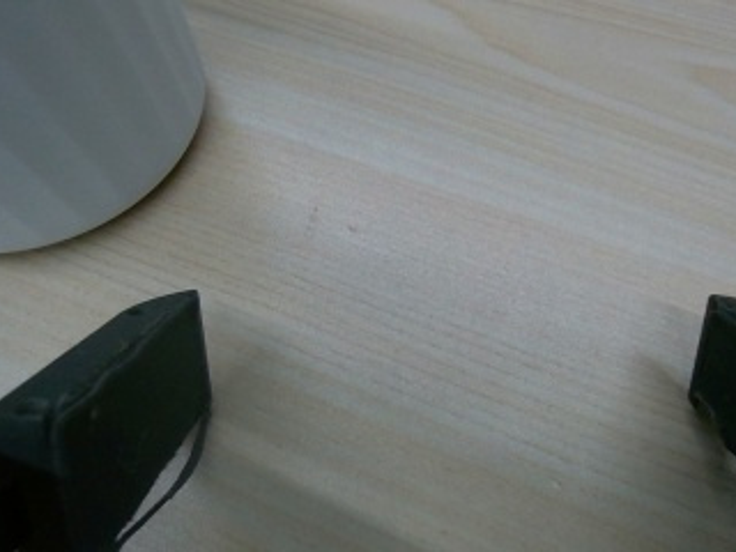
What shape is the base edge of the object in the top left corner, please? Curved and rounded.
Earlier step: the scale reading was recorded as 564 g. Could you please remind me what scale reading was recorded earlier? The recorded scale reading was 564 g.
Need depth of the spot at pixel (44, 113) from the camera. roughly 9.2 centimetres
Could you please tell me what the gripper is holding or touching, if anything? The gripper doesn't appear to be holding anything, as the space between its jaws is empty.
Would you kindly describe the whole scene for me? The view looks down on a pale surface with wood grain. Two dark gripper jaws are at the left and right sides, with bare surface between them. Part of a grey-white object with a rounded base and faint vertical bands is visible in the top left corner.
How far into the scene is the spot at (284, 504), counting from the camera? roughly 9.1 centimetres
